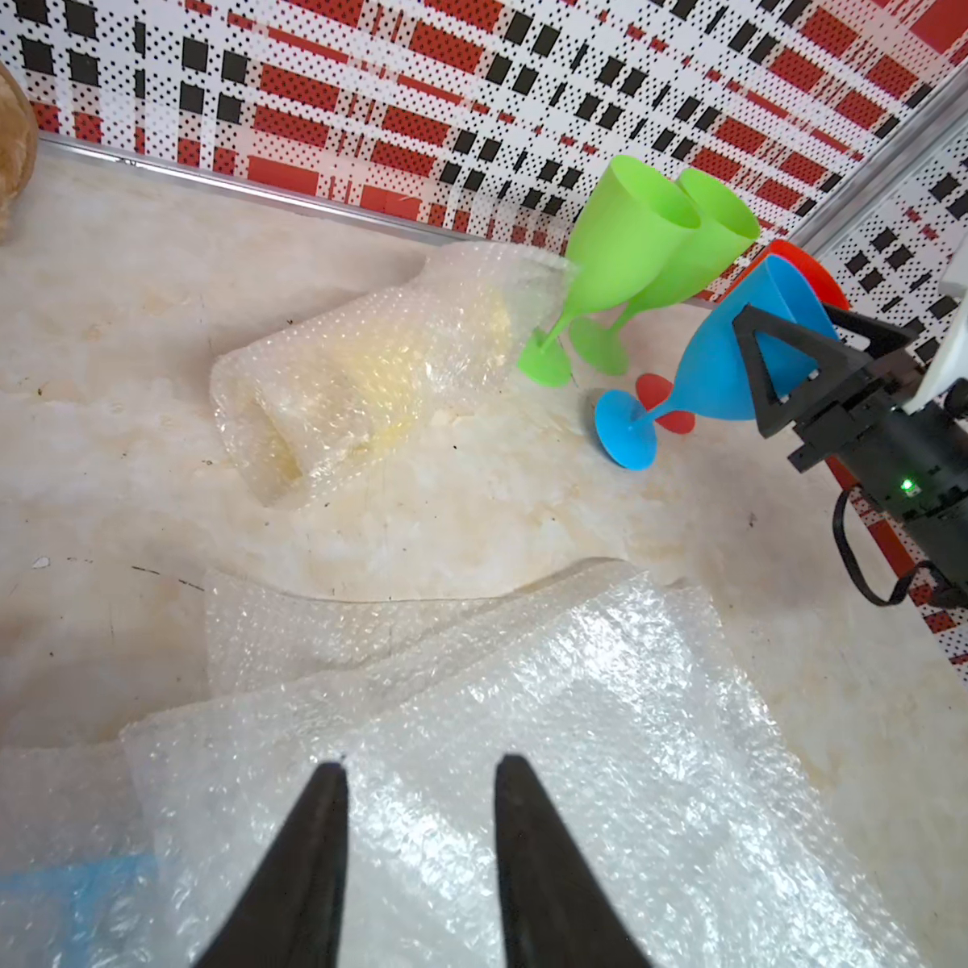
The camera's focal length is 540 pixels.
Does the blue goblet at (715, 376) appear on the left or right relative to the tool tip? right
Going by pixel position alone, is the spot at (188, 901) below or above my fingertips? below
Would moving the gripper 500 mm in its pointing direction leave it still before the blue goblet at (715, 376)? no
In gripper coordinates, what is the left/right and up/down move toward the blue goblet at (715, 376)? 222 mm right, 31 mm down
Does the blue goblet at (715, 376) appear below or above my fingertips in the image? above
